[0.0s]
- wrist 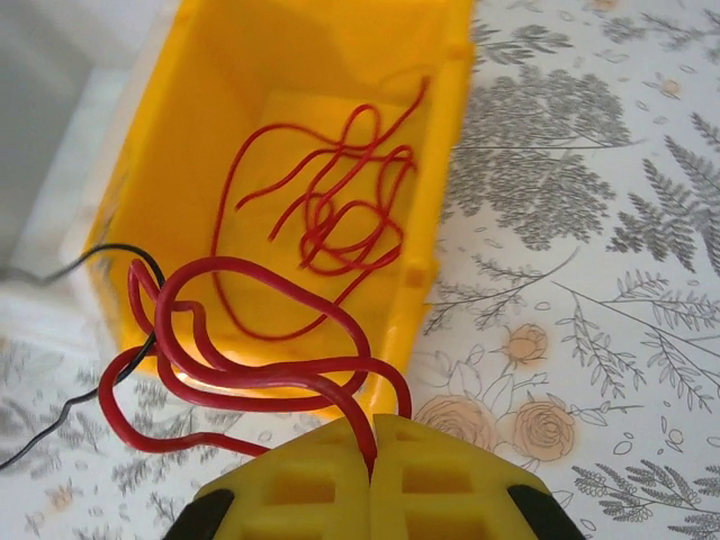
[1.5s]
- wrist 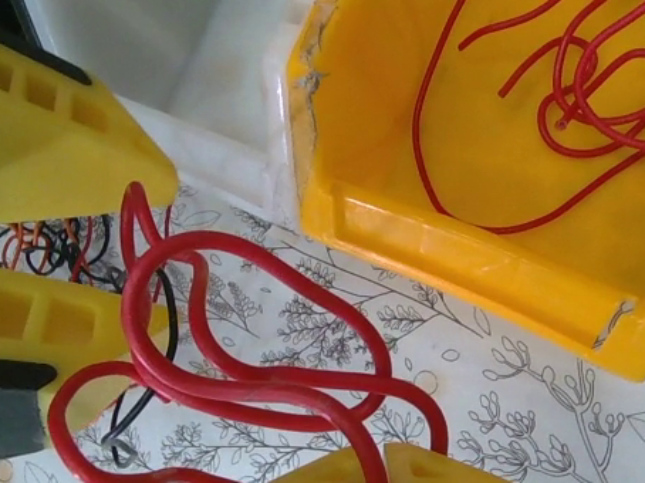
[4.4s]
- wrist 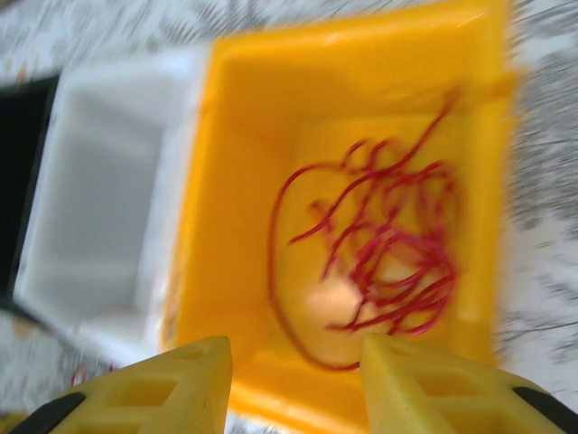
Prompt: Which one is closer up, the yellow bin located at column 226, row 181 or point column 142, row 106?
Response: the yellow bin located at column 226, row 181

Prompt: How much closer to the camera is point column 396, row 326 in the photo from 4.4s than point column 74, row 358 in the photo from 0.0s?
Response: 5.3 cm

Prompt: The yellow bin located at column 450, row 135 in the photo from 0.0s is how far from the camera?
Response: 15.6 cm

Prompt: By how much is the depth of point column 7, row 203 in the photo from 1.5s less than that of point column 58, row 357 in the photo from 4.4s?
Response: 13.5 cm

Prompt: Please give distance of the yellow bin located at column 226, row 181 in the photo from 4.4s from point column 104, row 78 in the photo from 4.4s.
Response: 10.6 cm

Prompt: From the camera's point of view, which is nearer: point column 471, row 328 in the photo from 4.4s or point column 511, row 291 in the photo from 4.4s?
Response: point column 471, row 328 in the photo from 4.4s

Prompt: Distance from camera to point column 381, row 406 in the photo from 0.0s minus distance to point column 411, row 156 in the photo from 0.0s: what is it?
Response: -6.7 cm

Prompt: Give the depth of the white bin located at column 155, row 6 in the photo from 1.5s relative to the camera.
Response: 24.8 cm

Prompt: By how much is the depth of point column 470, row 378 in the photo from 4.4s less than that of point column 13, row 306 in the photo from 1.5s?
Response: 4.9 cm

